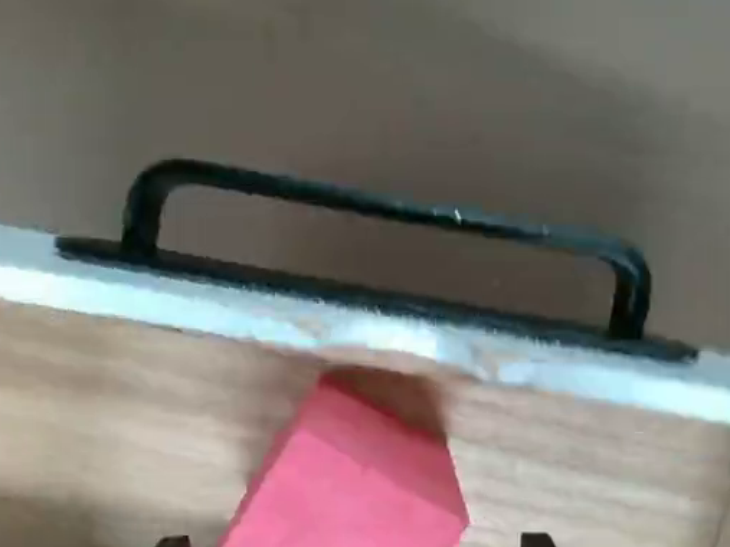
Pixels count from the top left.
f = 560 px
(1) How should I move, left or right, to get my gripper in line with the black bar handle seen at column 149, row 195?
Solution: Left
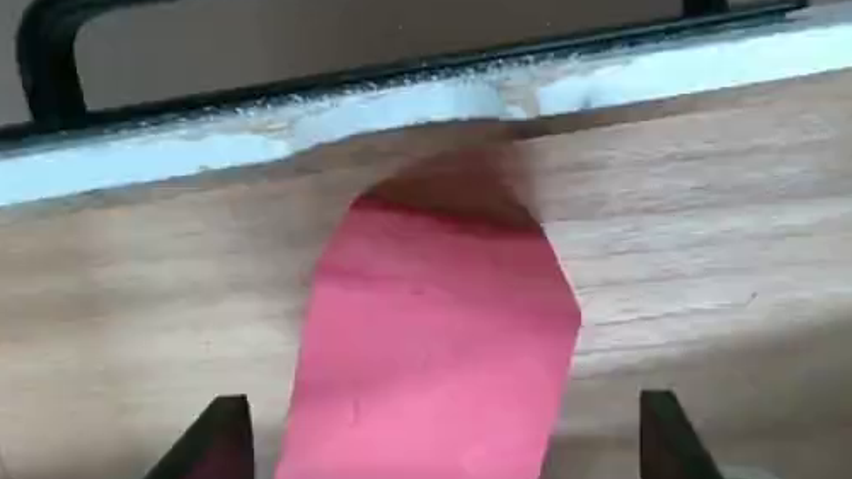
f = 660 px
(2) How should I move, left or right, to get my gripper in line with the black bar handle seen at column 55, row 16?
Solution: Left
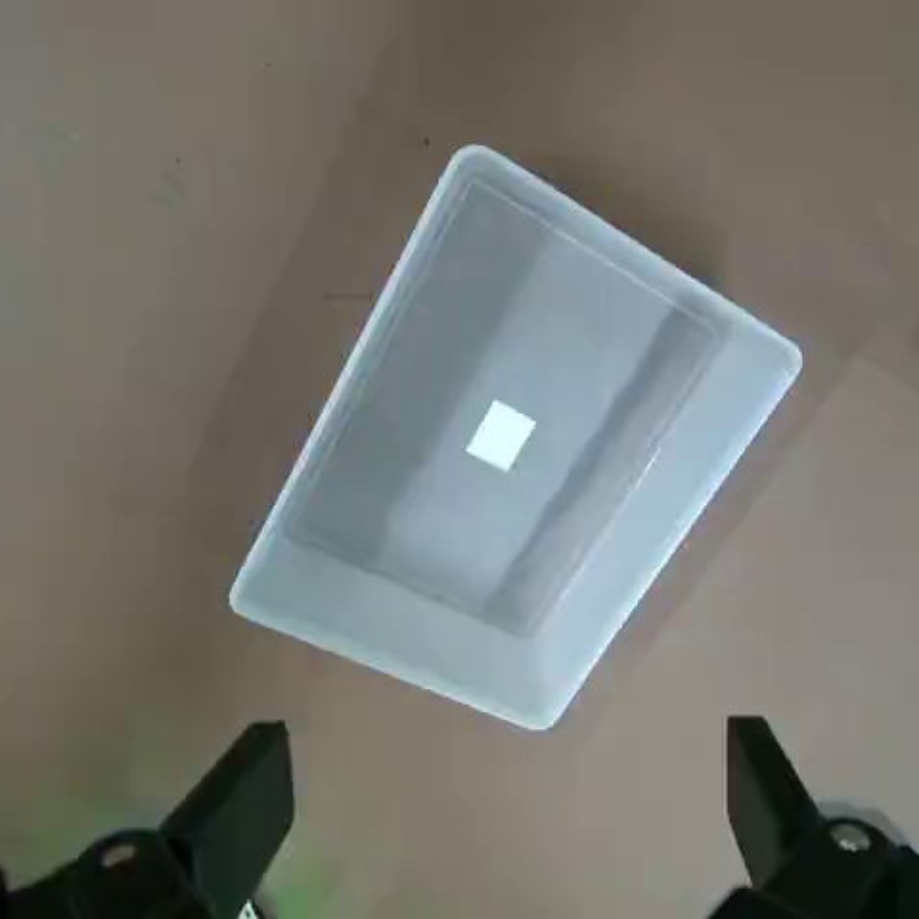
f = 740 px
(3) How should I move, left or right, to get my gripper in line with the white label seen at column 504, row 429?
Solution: Left
